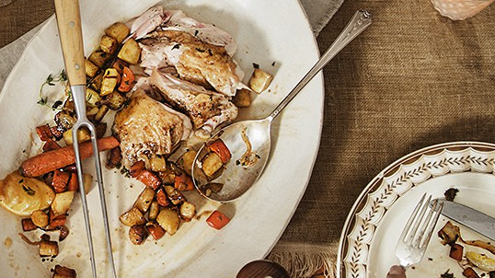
A ruler laid along the serving spoon at (x=260, y=130) would read about 9 inches.
